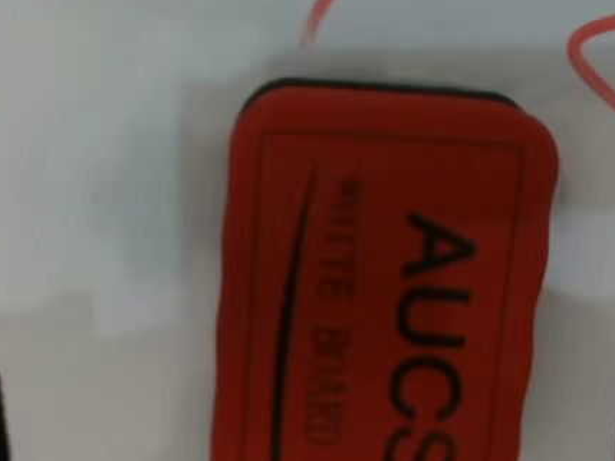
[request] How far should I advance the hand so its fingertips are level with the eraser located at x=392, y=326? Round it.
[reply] 4 centimetres
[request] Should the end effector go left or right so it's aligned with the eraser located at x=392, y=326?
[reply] Right
